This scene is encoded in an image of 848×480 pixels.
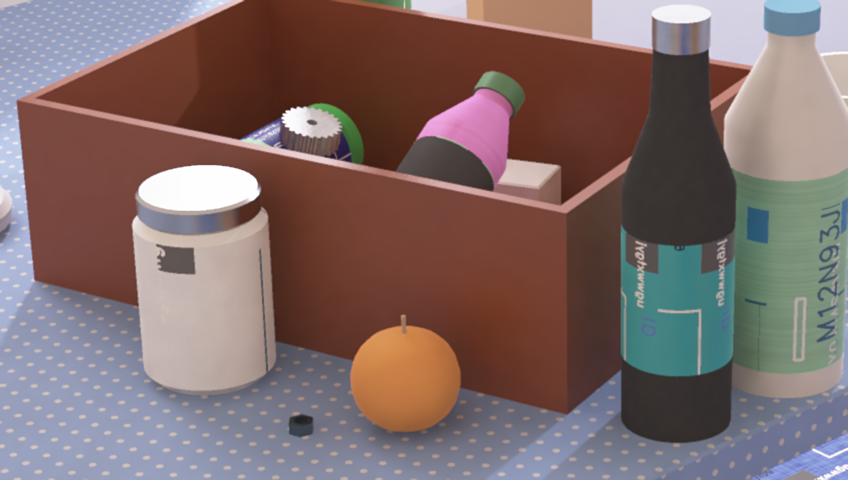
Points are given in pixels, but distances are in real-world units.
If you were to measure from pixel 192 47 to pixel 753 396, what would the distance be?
1.555 ft

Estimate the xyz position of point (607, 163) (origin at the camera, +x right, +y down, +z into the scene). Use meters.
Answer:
(0.118, -0.049, 1.580)

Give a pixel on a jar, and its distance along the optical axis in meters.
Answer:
(204, 280), 1.346 meters

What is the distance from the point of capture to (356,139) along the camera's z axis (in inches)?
63.96

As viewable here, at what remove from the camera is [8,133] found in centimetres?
177.7

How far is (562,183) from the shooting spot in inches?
63.15

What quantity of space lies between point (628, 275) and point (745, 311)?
0.090 m

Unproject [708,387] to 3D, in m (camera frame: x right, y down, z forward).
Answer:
(0.151, 0.078, 1.303)

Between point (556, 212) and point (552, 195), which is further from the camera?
point (552, 195)

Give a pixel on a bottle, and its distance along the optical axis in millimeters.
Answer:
(678, 247), 1267 millimeters

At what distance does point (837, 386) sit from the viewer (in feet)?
4.490

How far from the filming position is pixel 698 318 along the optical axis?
1.284 m

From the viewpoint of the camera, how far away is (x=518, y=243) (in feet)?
4.339

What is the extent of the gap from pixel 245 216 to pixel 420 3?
2540 mm

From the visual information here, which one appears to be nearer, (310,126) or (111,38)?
(310,126)

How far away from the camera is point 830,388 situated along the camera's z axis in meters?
1.366

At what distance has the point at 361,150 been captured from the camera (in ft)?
5.346

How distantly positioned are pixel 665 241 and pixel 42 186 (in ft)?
1.407
